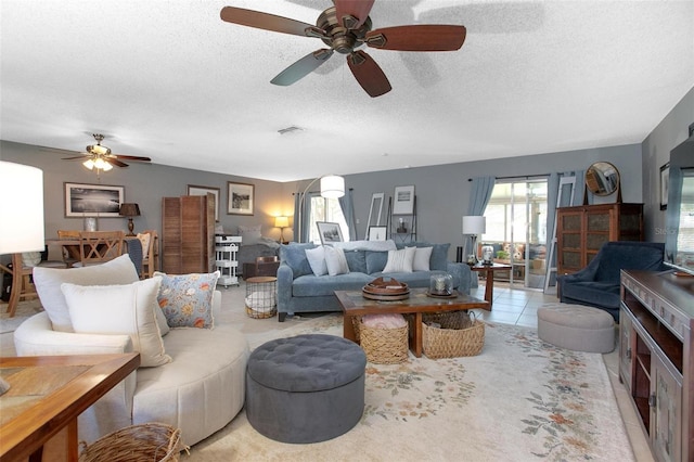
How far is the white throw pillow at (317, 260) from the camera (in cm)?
422.3
